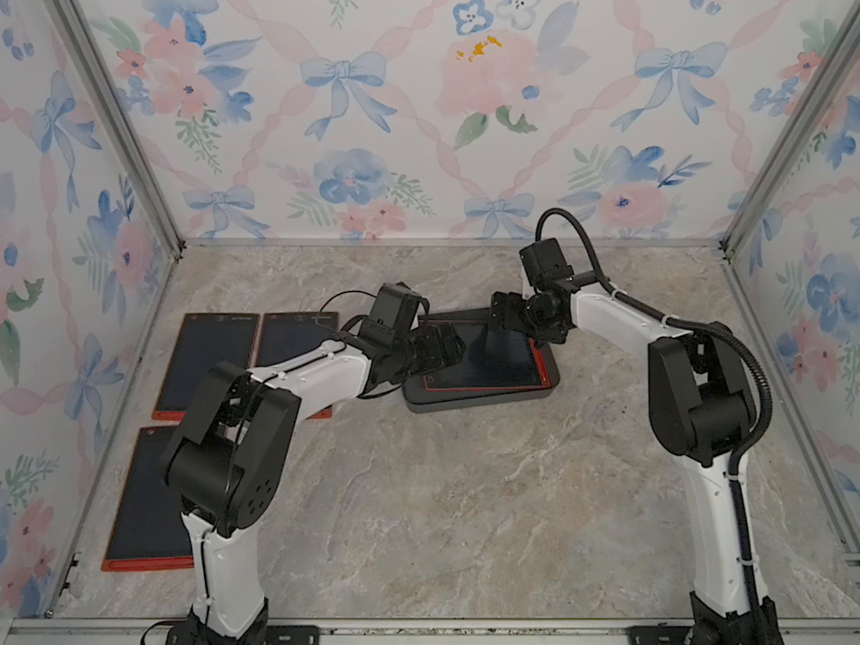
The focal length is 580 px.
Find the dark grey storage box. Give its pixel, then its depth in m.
(413, 392), 0.990 m
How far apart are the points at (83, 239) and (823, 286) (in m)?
1.24
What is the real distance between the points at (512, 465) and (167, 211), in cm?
84.5
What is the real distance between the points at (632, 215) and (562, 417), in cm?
48.8
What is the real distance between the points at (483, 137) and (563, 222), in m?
0.28
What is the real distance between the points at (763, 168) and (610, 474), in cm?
66.6
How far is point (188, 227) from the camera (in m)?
1.24
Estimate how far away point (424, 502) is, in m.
0.89
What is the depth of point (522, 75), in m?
0.99
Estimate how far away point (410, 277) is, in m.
1.18
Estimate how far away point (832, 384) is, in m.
0.97
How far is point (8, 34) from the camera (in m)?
0.78
